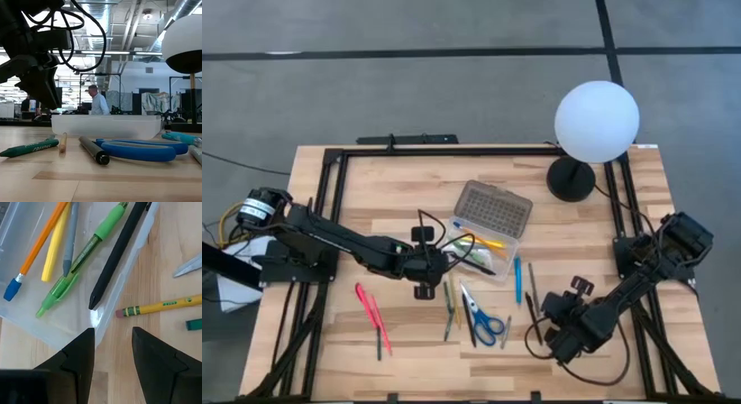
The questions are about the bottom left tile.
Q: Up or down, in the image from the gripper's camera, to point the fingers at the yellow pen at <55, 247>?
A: up
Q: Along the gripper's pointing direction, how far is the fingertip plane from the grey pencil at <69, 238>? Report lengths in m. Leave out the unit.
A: 0.092
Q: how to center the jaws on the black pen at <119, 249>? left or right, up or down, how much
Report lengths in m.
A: right 0.009 and up 0.046
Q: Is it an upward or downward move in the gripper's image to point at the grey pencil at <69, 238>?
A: up
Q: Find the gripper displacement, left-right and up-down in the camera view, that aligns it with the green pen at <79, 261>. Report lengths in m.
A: left 0.028 and up 0.035
